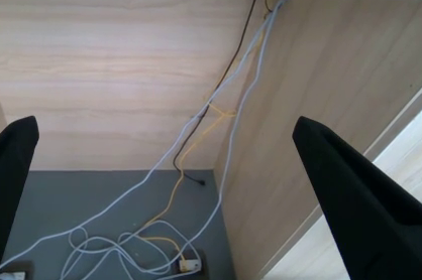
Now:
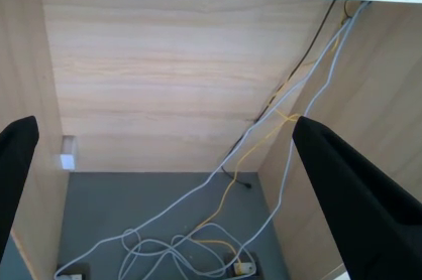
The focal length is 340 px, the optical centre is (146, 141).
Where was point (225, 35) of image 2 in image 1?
[153, 31]
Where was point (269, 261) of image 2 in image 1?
[213, 258]
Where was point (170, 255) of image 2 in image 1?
[115, 252]
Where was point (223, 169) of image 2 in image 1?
[175, 167]
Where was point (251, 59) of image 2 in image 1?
[185, 55]
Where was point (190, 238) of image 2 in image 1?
[137, 235]
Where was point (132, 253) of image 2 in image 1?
[77, 250]
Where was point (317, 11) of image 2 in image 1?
[242, 6]
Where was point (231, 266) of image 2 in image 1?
[175, 263]
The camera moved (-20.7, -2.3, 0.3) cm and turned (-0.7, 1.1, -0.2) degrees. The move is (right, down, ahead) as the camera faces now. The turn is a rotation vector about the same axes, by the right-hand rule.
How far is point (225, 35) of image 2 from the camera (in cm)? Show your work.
In image 1: (153, 31)
Lens distortion: small
Without the rotation = (153, 31) rotated by (0.7, -1.1, 0.2) degrees = (147, 26)
Shift in x = 147 − 225 = -78 px
Pixels from centre = 147 − 146 = 1 px
Depth = (focal length × move right − pixels from centre × move ahead) ÷ shift = (340 × (-20.7) − 1 × 0.3) ÷ (-78) = (-7038 − 0.3) ÷ (-78) = -7038.3 ÷ (-78) = 90.2 cm
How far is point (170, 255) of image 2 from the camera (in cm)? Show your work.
In image 1: (115, 252)
Lens distortion: small
Without the rotation = (115, 252) rotated by (0.7, -1.1, 0.2) degrees = (108, 248)
Shift in x = 108 − 170 = -62 px
Pixels from centre = 108 − 146 = -38 px
Depth = (focal length × move right − pixels from centre × move ahead) ÷ shift = (340 × (-20.7) − (-38) × 0.3) ÷ (-62) = (-7038 − (-11.4)) ÷ (-62) = -7026.6 ÷ (-62) = 113.3 cm
